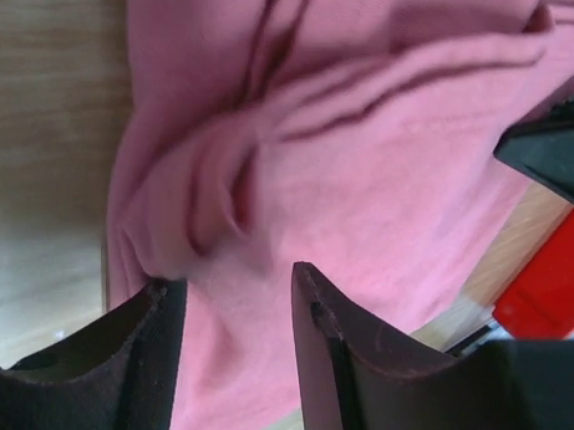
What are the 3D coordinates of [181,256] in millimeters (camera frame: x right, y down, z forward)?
(-28, 11, 130)

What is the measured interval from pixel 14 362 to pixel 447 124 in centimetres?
16.0

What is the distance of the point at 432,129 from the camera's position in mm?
172

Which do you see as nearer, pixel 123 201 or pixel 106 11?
pixel 106 11

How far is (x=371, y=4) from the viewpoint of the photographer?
12.5 cm

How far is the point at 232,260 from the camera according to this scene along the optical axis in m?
0.144

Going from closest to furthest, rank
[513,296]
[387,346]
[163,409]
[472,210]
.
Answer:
[387,346], [163,409], [472,210], [513,296]

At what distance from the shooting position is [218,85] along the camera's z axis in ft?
0.375

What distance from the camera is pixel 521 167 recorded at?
0.241 metres

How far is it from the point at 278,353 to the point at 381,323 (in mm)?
120

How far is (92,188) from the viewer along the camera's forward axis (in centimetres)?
11.5

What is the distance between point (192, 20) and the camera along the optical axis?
3.89 inches

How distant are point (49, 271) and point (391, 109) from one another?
0.350 ft

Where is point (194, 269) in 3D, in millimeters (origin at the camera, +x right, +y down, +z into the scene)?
(-26, 15, 136)

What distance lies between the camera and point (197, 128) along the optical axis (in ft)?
0.385

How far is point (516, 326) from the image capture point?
60.2 centimetres

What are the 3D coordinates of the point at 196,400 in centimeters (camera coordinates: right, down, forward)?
(-3.7, 7.5, 19.6)

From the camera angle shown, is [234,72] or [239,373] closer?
[234,72]

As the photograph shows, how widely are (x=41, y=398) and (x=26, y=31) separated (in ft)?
0.221

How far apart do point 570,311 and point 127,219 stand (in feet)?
1.818

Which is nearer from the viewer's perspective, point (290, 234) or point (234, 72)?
point (234, 72)

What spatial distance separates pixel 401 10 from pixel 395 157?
51 mm

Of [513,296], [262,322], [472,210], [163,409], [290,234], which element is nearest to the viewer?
[163,409]
